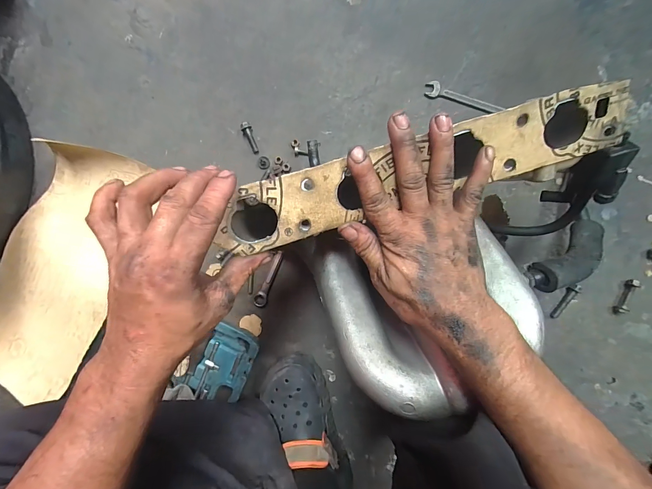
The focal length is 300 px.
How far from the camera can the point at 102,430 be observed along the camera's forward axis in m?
0.195

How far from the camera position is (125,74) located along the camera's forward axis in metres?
0.518

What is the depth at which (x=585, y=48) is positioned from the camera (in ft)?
1.464

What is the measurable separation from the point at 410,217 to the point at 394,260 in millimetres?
38

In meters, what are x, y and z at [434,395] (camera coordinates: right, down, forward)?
(0.099, 0.138, 0.278)

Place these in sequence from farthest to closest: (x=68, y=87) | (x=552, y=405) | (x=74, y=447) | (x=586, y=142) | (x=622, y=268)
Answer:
1. (x=68, y=87)
2. (x=622, y=268)
3. (x=586, y=142)
4. (x=552, y=405)
5. (x=74, y=447)

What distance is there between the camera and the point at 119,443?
7.81 inches

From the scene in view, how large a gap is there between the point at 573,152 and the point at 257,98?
1.431 feet

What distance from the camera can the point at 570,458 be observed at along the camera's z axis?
0.206 m

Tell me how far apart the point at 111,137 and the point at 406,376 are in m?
0.605

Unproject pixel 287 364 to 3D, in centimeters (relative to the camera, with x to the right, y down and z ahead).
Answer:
(-6.1, 19.0, 48.1)

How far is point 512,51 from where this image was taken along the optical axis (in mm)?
456

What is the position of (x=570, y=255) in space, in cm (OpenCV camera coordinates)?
(29.4, 1.3, 36.7)

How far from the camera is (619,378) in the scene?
468mm

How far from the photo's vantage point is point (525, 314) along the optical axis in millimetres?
297

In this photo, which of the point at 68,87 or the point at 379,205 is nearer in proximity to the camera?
the point at 379,205

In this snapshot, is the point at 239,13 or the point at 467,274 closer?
the point at 467,274

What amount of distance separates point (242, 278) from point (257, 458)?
312 mm

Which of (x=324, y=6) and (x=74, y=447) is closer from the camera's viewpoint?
(x=74, y=447)

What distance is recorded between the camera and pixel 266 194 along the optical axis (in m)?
0.245

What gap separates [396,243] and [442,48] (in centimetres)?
38.8

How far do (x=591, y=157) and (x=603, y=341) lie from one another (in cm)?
33.7

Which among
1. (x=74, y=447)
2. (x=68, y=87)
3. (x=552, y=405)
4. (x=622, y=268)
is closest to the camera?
(x=74, y=447)
